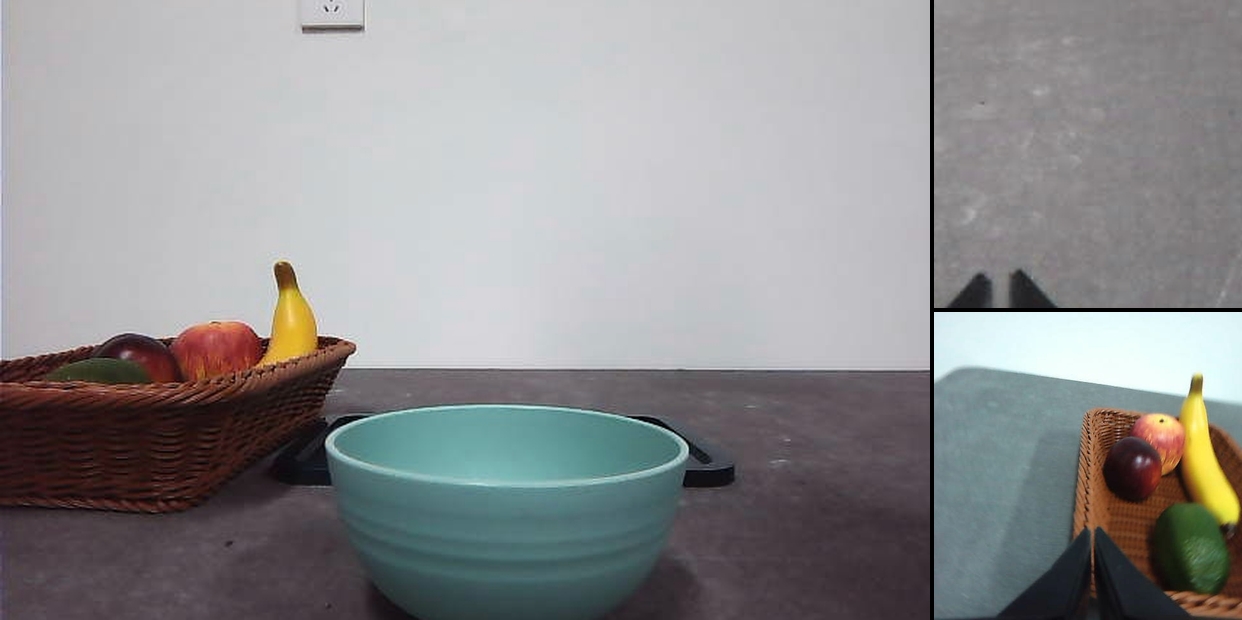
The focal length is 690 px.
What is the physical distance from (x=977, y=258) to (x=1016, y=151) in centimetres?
9.3

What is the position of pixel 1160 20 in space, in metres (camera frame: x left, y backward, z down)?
(-0.055, -0.538, -0.103)

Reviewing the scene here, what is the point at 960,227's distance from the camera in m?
0.343

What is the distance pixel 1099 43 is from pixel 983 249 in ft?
0.772

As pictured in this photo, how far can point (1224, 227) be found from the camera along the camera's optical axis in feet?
1.083

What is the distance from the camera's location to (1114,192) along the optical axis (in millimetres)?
358

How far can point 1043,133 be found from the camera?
0.413m

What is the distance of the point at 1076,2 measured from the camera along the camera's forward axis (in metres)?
0.591

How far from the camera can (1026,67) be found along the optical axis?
0.492m

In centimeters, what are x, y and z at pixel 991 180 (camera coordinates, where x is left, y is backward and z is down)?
(5.3, -37.5, 1.5)

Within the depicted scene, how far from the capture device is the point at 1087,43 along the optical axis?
517 mm

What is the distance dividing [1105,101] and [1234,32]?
126 mm

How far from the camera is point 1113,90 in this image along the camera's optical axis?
0.451m

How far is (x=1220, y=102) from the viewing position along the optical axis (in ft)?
1.397

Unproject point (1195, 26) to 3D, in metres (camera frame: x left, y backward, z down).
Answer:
(-0.079, -0.523, -0.095)

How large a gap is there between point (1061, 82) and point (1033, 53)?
0.186ft

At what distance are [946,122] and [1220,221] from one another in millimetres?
189

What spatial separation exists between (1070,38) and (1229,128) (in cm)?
17.3
